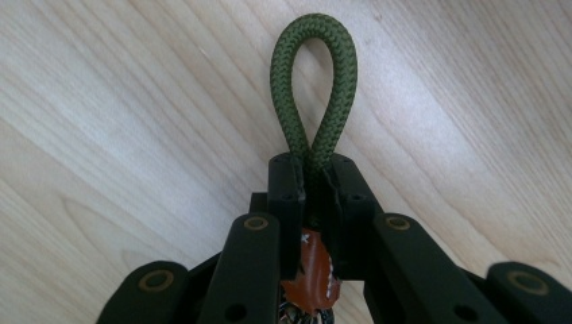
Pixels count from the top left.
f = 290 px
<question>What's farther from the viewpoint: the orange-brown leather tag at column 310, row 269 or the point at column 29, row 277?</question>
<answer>point at column 29, row 277</answer>
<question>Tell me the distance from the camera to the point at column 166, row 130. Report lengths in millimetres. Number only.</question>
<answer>106</answer>
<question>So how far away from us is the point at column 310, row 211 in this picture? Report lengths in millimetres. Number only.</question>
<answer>87</answer>
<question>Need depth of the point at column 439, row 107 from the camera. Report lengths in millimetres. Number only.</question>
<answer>102</answer>
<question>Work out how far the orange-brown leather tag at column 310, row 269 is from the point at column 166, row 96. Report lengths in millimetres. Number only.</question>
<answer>75</answer>
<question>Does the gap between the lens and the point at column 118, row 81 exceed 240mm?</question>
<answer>no</answer>
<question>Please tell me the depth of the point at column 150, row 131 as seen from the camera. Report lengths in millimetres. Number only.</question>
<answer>106</answer>
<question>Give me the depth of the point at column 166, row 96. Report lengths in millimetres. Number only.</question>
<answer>103</answer>
